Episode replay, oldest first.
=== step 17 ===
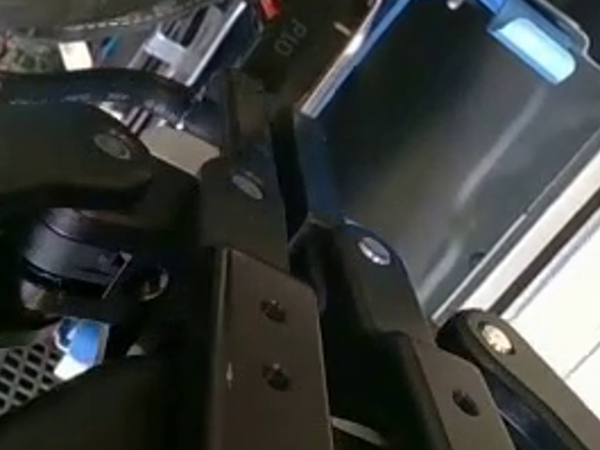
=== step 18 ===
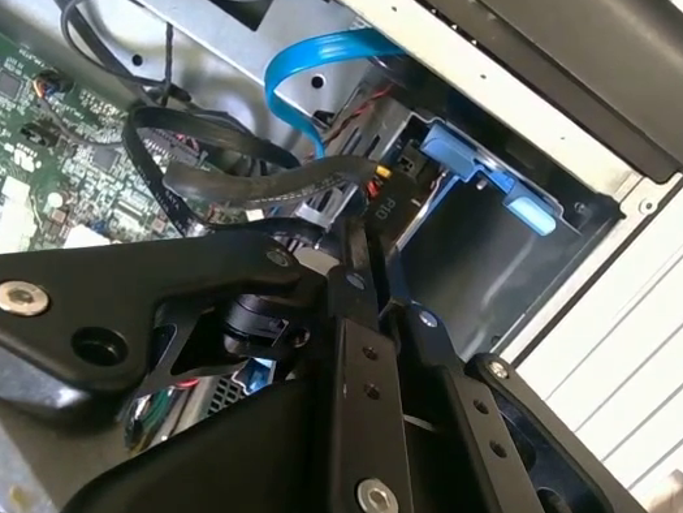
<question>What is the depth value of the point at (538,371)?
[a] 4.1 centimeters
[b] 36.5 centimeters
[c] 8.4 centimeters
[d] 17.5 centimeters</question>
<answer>b</answer>
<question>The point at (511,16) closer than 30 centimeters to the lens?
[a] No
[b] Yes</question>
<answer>b</answer>
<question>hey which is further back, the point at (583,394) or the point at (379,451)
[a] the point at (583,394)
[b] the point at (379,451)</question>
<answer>a</answer>
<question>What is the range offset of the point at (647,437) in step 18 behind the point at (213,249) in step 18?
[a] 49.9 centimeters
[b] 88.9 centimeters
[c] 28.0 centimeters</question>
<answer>c</answer>
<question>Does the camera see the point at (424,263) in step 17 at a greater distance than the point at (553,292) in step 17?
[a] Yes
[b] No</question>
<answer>b</answer>
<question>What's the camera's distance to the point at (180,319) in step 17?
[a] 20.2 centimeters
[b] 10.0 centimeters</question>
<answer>b</answer>
